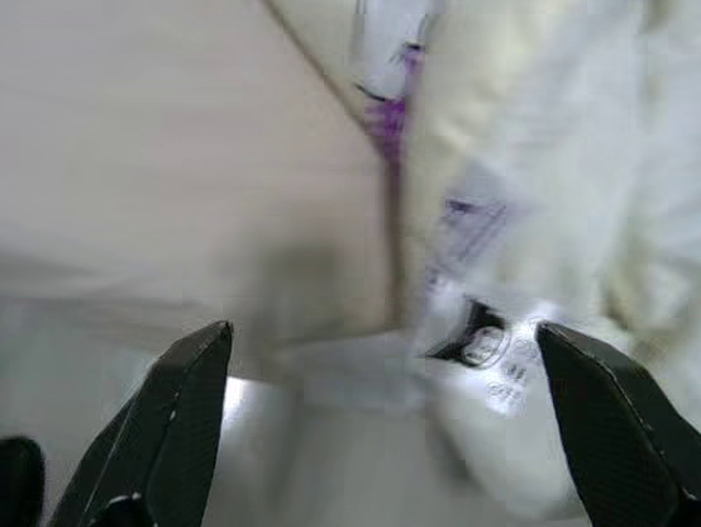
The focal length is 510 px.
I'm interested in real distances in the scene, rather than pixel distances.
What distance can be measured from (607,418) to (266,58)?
0.227m

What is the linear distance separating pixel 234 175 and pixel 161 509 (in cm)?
19.0

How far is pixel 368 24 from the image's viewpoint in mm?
229

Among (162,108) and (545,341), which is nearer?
(545,341)

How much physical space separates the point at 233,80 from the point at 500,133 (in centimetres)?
13.0

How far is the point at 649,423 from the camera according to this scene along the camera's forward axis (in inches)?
3.00

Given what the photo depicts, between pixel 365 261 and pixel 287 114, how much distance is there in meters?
0.082

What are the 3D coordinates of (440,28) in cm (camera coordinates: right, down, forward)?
(3.7, -9.7, 21.1)

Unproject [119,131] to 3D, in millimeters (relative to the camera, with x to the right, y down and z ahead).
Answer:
(-107, -61, 234)

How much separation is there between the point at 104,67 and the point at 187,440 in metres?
0.214

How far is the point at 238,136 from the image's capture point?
0.804 feet

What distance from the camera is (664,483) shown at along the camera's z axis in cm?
6.9

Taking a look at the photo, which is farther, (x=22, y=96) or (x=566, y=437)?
(x=22, y=96)

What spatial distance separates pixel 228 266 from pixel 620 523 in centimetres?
19.3

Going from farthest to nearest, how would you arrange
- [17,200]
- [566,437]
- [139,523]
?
1. [17,200]
2. [566,437]
3. [139,523]

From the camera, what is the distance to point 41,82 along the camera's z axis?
0.228 metres

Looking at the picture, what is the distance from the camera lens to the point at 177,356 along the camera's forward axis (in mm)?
91

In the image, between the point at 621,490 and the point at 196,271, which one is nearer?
the point at 621,490

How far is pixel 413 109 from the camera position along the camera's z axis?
0.230 meters

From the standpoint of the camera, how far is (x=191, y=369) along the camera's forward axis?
8.7 cm

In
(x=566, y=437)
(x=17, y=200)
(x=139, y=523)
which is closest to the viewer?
(x=139, y=523)

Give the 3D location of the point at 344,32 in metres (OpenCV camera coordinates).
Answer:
(-0.003, -0.109, 0.240)

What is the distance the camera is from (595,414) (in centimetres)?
8.9
